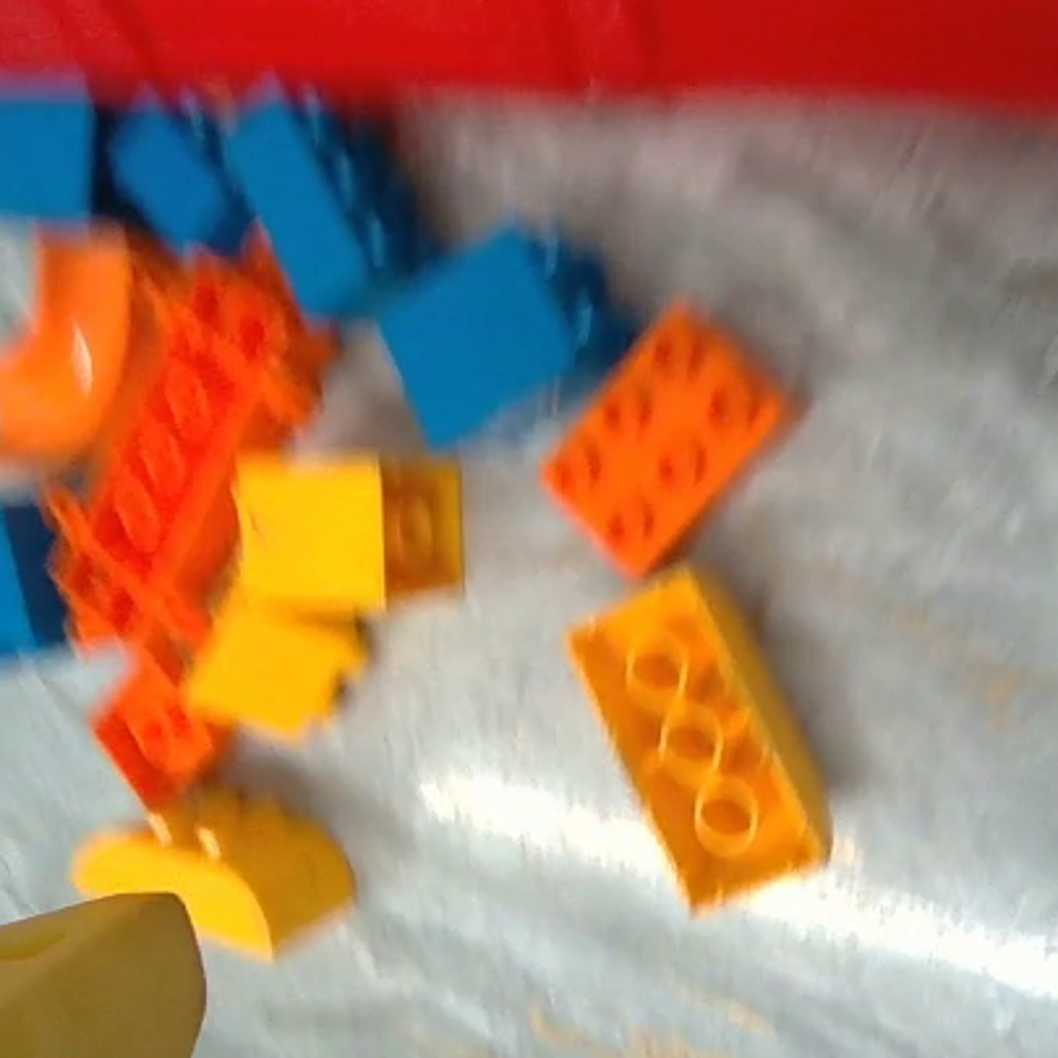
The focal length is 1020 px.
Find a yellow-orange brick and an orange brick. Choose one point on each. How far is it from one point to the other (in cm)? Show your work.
Yellow-orange brick: at (698, 737), depth ≈ 21.1 cm
Orange brick: at (664, 471), depth ≈ 20.4 cm
Gap across the image ≈ 5.5 cm
Depth gap = 21.1 - 20.4 = 0.7 cm
Straight-line distance = √(gap across the image² + depth gap²) = √(5.5² + 0.7²) = 5.5 cm
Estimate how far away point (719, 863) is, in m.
0.211
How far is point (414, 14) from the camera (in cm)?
19.2
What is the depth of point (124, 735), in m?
0.271
